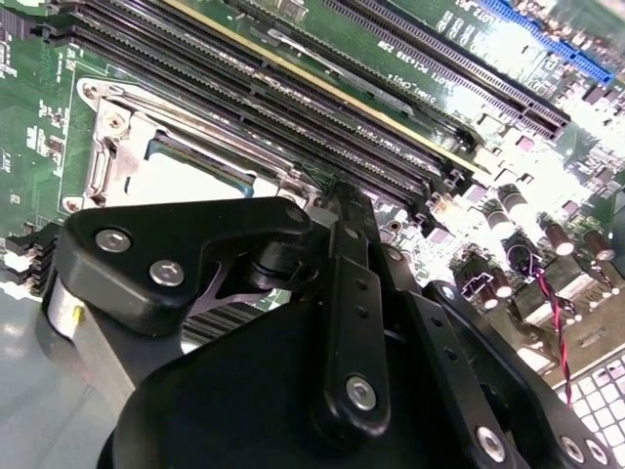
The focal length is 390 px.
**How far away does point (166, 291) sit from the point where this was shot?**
around 7.2 cm

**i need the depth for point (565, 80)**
around 12.3 cm

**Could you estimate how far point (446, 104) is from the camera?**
around 13.1 cm

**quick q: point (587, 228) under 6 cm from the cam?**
no

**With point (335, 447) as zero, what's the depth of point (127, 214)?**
around 2.2 cm

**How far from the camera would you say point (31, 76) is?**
around 13.9 cm

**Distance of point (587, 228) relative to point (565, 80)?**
around 6.3 cm

